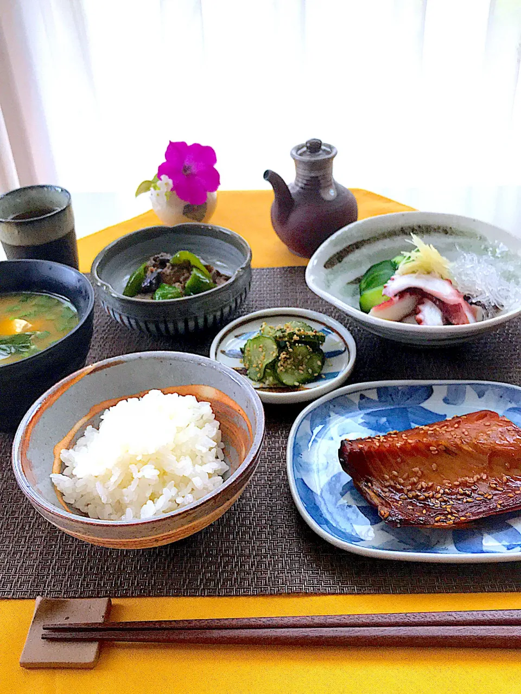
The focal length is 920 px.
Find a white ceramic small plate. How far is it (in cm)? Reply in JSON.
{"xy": [330, 346], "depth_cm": 58.3}
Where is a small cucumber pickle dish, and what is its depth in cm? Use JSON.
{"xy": [287, 352], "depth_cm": 55.9}
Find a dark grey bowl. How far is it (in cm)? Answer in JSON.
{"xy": [185, 307], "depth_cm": 57.5}
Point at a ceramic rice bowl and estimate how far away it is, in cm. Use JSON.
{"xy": [113, 389], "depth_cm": 51.1}
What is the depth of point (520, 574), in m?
0.451
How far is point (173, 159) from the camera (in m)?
0.696
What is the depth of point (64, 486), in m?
0.463
